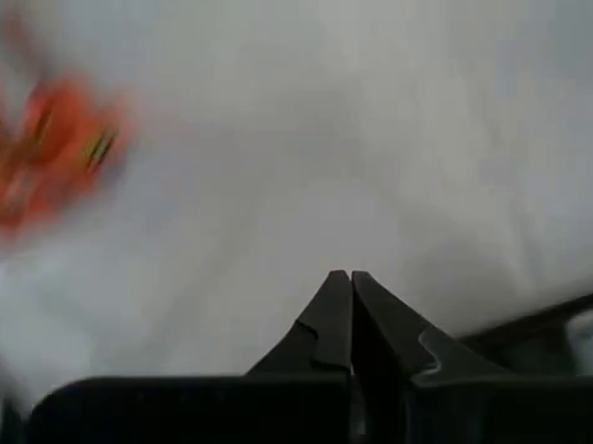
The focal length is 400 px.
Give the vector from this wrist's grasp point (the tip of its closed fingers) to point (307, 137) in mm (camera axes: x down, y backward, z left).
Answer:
(-71, -139, 10)

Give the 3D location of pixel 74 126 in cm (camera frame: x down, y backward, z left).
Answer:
(-5.8, -25.0, 13.5)

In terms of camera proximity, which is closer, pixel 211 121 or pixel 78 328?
pixel 211 121

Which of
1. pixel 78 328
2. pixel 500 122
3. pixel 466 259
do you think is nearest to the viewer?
pixel 500 122

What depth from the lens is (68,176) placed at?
0.253m

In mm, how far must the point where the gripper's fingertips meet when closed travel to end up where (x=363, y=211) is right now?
153

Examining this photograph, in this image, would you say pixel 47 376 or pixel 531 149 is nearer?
pixel 531 149

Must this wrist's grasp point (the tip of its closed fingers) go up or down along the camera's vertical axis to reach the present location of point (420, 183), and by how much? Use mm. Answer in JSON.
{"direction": "up", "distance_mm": 43}

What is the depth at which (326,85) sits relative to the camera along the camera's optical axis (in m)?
0.239

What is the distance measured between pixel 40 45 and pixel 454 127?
254mm

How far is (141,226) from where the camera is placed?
27.1 centimetres

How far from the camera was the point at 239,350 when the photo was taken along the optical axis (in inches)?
11.43

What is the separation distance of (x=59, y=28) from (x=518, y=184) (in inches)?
11.59

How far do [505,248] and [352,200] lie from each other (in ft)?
0.351

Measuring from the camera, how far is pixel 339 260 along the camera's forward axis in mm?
268

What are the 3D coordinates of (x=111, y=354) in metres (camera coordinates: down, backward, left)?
(0.097, -0.299, 0.135)

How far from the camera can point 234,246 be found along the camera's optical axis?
0.884 ft

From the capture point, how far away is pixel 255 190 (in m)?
0.259

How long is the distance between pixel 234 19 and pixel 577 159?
22.6cm

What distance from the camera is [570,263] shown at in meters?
0.256

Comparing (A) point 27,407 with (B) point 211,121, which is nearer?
(B) point 211,121

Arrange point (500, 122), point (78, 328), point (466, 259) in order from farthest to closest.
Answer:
point (78, 328)
point (466, 259)
point (500, 122)

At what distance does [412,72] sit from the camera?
23.3cm

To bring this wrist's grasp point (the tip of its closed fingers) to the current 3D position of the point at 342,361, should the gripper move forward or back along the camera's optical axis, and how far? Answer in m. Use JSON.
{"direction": "back", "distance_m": 0.048}

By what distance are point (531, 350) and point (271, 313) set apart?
16.7 cm

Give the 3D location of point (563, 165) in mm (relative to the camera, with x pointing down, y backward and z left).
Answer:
(-35, -240, -168)

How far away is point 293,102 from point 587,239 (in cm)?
21.1
